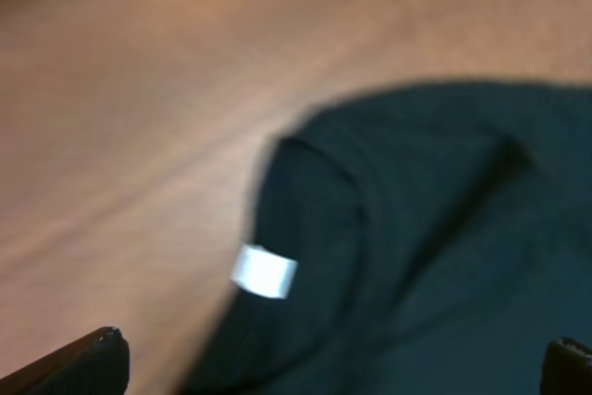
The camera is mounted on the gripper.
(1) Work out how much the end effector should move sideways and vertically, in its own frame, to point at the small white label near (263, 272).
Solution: Left by 2 in, down by 4 in
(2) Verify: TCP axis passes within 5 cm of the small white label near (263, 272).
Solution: No
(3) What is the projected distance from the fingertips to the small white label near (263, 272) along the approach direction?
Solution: ~7 in
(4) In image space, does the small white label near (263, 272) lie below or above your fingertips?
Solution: Above
